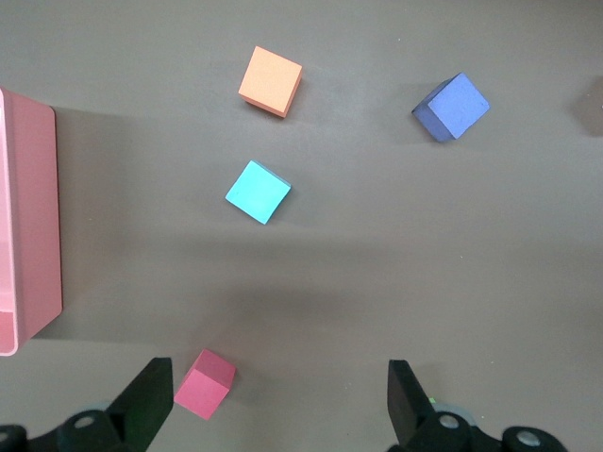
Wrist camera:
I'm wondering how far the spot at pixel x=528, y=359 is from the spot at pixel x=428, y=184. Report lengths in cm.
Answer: 33.5 centimeters
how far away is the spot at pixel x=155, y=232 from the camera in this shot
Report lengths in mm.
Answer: 533 millimeters
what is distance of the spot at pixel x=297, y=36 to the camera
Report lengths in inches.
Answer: 19.5 inches
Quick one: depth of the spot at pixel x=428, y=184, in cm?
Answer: 53.1 centimeters
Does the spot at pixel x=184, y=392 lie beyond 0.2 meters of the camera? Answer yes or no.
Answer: yes
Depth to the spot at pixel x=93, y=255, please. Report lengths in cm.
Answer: 53.6 centimeters
